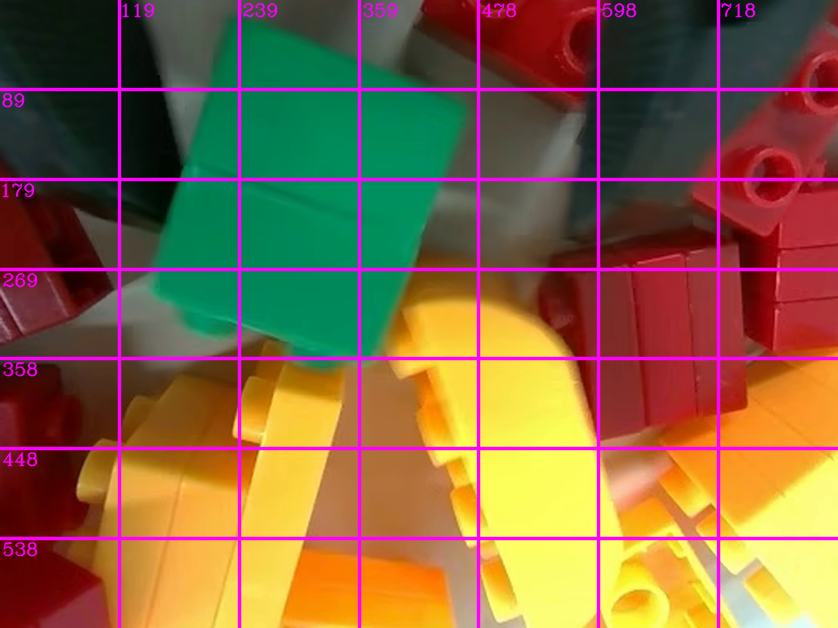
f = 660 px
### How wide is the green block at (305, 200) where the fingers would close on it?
To grasp the green block at (305, 200), the gripper must open about 31 millimetres.

